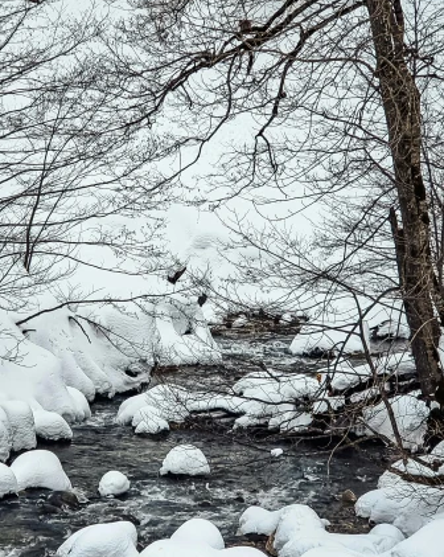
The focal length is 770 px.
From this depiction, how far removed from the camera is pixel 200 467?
9725mm

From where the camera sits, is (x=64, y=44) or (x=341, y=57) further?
(x=64, y=44)

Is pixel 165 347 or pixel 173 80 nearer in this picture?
pixel 173 80

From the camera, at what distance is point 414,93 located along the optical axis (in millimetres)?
6689

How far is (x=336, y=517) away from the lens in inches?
329

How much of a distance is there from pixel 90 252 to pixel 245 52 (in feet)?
47.4

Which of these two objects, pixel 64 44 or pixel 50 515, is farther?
pixel 64 44

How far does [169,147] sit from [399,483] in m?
4.32

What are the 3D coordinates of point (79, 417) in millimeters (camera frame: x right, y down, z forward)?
(-2331, 2277, 12399)

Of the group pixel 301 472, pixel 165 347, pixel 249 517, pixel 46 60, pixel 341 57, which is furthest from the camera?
pixel 165 347

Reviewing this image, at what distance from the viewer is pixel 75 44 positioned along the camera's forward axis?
42.6 ft

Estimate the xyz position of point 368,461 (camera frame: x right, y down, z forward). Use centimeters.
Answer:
(200, 251, 1059)

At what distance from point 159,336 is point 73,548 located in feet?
30.9

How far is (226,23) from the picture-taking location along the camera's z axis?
23.0 ft

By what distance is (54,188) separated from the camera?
584 inches

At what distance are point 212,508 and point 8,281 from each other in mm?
6997

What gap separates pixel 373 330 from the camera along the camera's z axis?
18119 mm

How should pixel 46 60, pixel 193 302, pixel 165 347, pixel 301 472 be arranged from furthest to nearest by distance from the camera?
pixel 193 302, pixel 165 347, pixel 46 60, pixel 301 472

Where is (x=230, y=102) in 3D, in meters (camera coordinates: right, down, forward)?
(0.07, -1.57, 7.08)

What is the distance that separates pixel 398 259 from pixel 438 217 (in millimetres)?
548

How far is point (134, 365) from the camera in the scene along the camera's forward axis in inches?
625

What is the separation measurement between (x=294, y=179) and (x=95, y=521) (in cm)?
409

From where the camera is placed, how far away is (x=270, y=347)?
59.5ft
